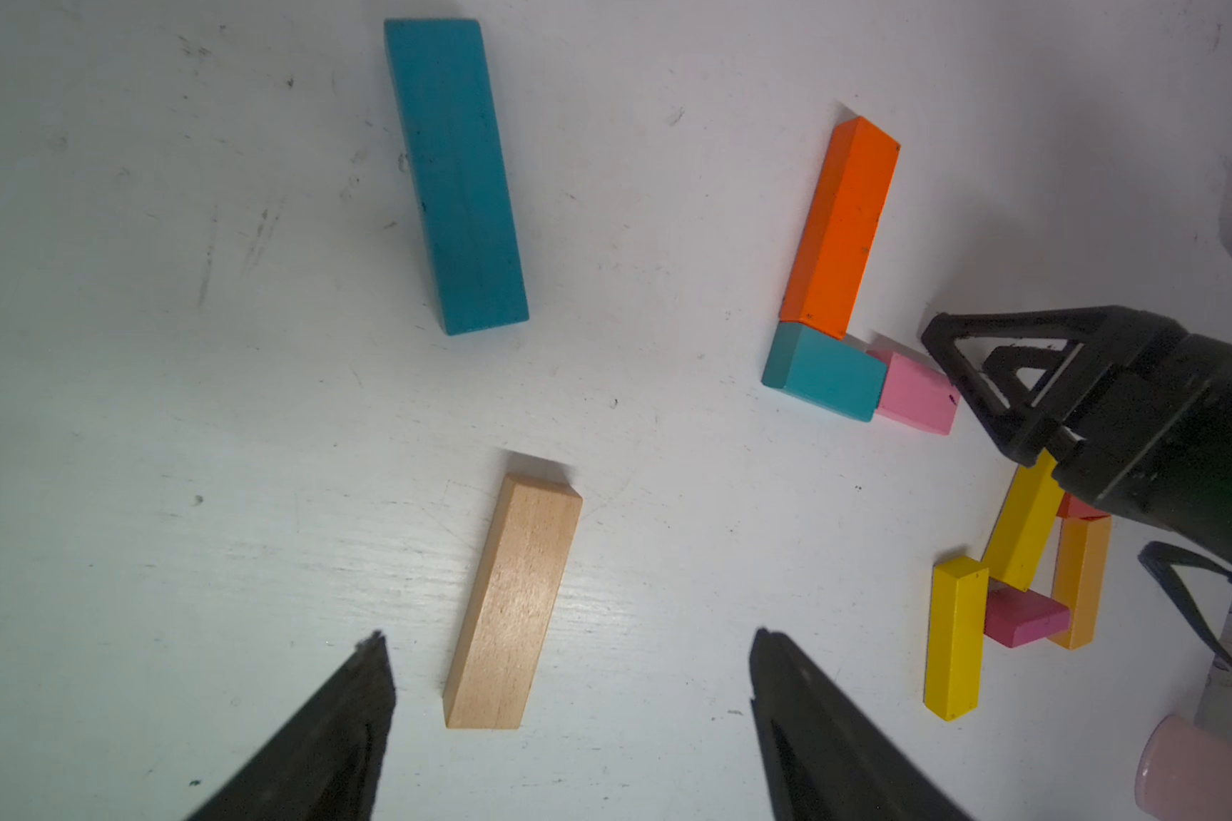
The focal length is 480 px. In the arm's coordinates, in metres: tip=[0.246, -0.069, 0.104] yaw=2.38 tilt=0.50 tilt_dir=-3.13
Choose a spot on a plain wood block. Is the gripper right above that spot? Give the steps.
Plain wood block: pixel (533, 528)
Going straight down, the gripper lands at: (495, 503)
Offset right in the picture ≈ 0.013 m
Offset up in the picture ≈ -0.009 m
Picture right, in the arm's axes = (cos(yaw), sin(yaw)) = (cos(2.38), sin(2.38)) = (-0.724, 0.690)
Picture up, in the arm's axes = (-sin(yaw), cos(yaw)) = (-0.690, -0.724)
Move = offset right × picture right + offset up × picture up = 0.013 × (-0.724, 0.690) + (-0.009) × (-0.690, -0.724) = (-0.003, 0.015) m
Target = tip + move = (0.246, -0.069) + (-0.003, 0.015) = (0.243, -0.054) m
Distance to move = √((-0.003)² + 0.015²) = 0.015 m
Lined up (within 0.02 m)? 0.015 < 0.02, so yes
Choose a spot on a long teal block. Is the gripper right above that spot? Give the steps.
Long teal block: pixel (438, 61)
Going straight down, the gripper lands at: (495, 503)
Offset right in the picture ≈ -0.015 m
Offset up in the picture ≈ 0.136 m
Picture right, in the arm's axes = (cos(yaw), sin(yaw)) = (cos(2.38), sin(2.38)) = (-0.724, 0.690)
Picture up, in the arm's axes = (-sin(yaw), cos(yaw)) = (-0.690, -0.724)
Move = offset right × picture right + offset up × picture up = -0.015 × (-0.724, 0.690) + 0.136 × (-0.690, -0.724) = (-0.083, -0.109) m
Target = tip + move = (0.246, -0.069) + (-0.083, -0.109) = (0.163, -0.178) m
Distance to move = √((-0.083)² + (-0.109)²) = 0.137 m
Lined up (within 0.02 m)? 0.137 ≥ 0.02, so no
